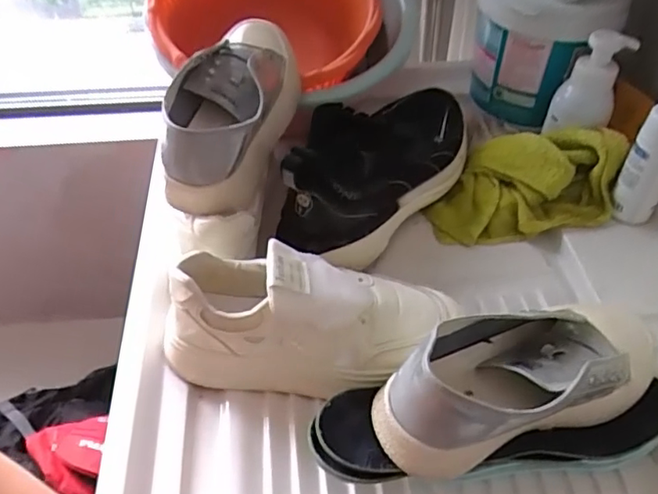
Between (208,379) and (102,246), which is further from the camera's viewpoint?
(102,246)

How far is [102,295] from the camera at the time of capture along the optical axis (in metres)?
1.696

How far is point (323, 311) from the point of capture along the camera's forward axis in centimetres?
45.4

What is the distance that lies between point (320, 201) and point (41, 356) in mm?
1441

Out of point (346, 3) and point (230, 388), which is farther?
point (346, 3)

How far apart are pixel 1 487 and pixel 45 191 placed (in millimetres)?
1225

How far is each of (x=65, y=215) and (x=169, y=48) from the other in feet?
3.114

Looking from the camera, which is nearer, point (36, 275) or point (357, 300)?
point (357, 300)

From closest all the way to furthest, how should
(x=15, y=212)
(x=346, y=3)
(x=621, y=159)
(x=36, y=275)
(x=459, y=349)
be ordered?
(x=459, y=349) → (x=621, y=159) → (x=346, y=3) → (x=15, y=212) → (x=36, y=275)

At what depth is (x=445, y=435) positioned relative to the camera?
389 millimetres

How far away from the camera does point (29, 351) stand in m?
1.677

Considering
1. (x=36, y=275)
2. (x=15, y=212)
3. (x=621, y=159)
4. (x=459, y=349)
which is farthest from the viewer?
(x=36, y=275)

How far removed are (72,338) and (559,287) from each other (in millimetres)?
1482

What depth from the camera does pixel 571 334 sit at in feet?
1.596

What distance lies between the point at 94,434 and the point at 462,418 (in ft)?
3.238

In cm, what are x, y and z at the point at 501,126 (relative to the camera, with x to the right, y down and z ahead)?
(22.9, -16.0, 77.5)

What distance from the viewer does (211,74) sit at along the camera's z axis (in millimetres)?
576

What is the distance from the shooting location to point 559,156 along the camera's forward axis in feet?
2.137

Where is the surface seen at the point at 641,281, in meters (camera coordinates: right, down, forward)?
(0.326, 0.036, 0.609)

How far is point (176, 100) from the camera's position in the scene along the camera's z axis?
0.563 metres

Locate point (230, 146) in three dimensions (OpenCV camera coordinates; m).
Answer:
(-0.084, -0.086, 0.502)

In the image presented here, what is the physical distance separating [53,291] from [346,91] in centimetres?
129.9

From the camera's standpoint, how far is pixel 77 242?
155.9 cm
